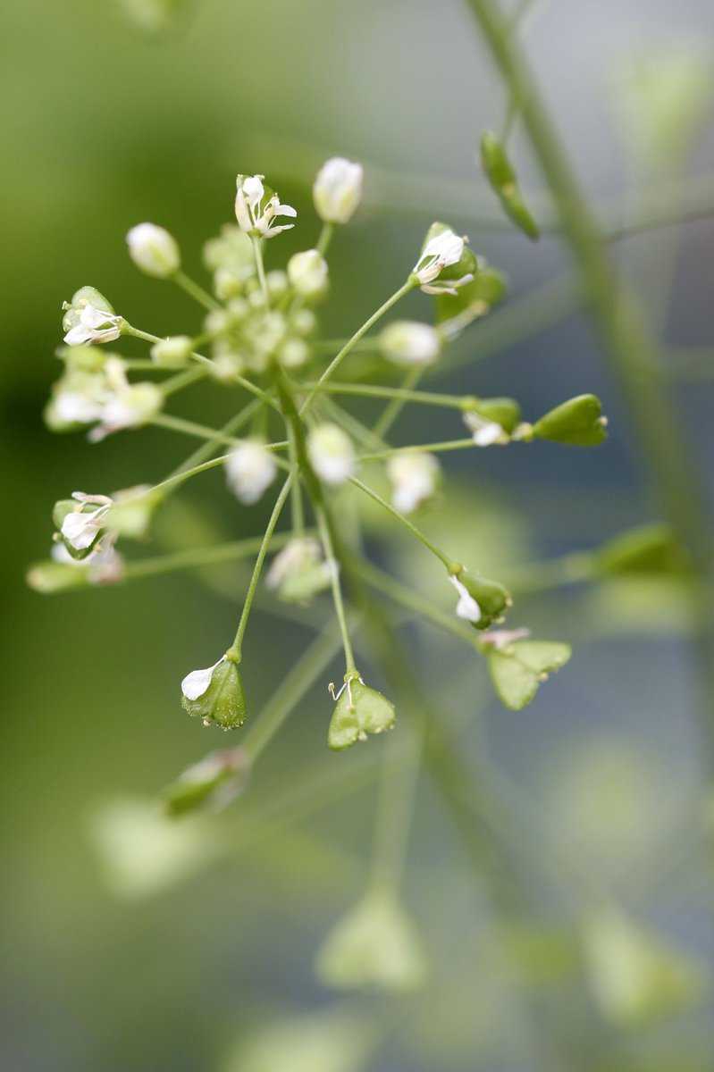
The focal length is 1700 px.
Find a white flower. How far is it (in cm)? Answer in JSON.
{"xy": [338, 189], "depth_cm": 6.7}
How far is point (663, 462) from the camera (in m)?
0.091
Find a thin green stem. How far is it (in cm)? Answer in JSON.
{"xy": [258, 563], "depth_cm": 6.3}
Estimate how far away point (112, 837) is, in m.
0.107
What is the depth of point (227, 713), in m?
0.066
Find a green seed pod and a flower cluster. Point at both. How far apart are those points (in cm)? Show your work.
Green seed pod: at (373, 949), depth ≈ 9.0 cm
Flower cluster: at (305, 432), depth ≈ 6.7 cm
Offset in the image plane ≈ 2.6 cm
Depth offset = 9.0 − 6.7 = 2.3 cm
Straight-line distance = √(offset in the image plane² + depth offset²) = √(2.6² + 2.3²) = 3.5 cm
